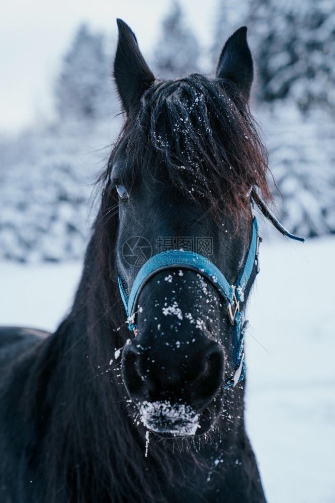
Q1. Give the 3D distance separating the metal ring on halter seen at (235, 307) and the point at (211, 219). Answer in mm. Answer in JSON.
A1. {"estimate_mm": 141}

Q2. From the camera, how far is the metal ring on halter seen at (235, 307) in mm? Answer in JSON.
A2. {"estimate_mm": 722}

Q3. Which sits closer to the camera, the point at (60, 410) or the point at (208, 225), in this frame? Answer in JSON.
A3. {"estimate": "point at (208, 225)"}

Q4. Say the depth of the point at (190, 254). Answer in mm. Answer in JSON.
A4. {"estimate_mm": 664}

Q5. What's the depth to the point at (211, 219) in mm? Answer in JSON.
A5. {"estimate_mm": 691}

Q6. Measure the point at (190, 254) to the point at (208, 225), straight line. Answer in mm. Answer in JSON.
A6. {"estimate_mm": 55}

